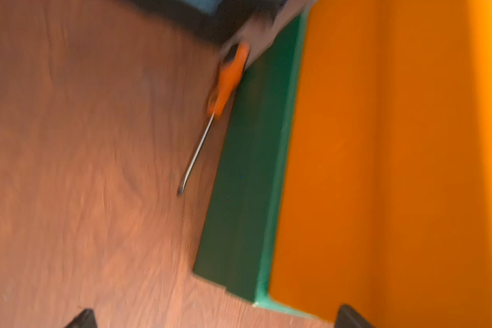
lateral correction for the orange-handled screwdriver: Right
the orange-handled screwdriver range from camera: 32.8 centimeters
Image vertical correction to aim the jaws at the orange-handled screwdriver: Up
